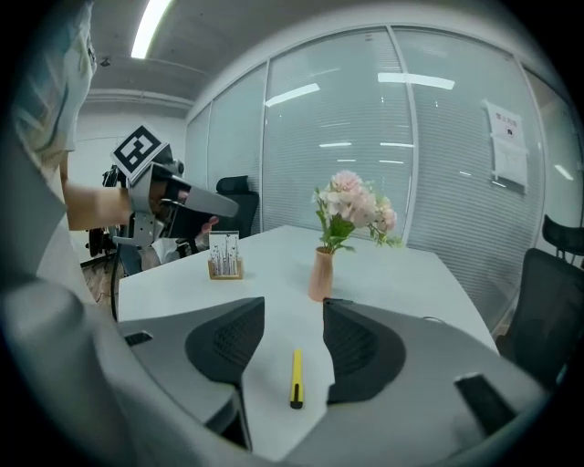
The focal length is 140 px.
Looking at this photo, is the spot at pixel (345, 117) farther from the camera than the spot at pixel (188, 161)? Nope.
The spot at pixel (280, 151) and the spot at pixel (284, 284): which is further from the camera? The spot at pixel (280, 151).
How much distance separates the camera from the spot at pixel (351, 133)? 0.698 meters.
